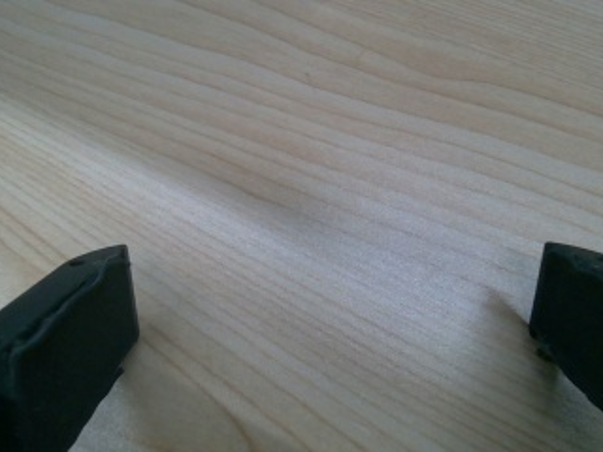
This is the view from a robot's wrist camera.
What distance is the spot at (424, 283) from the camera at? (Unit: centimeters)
10.8cm
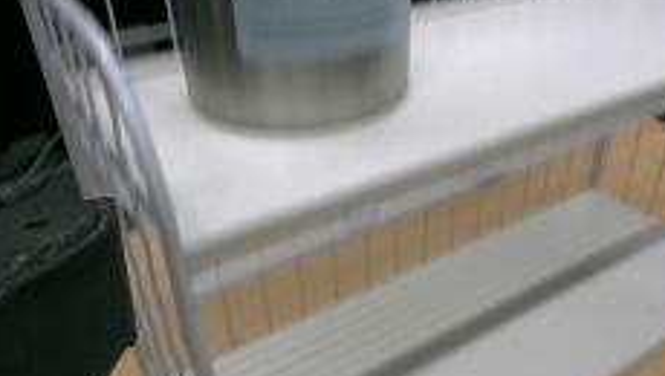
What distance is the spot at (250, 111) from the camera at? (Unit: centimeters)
24.7cm
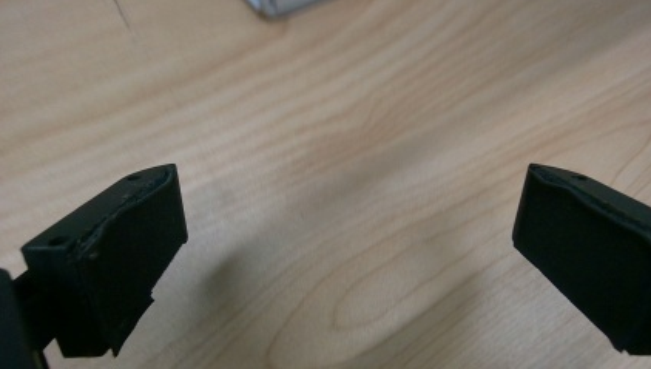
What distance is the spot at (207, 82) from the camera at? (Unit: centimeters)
14.6cm
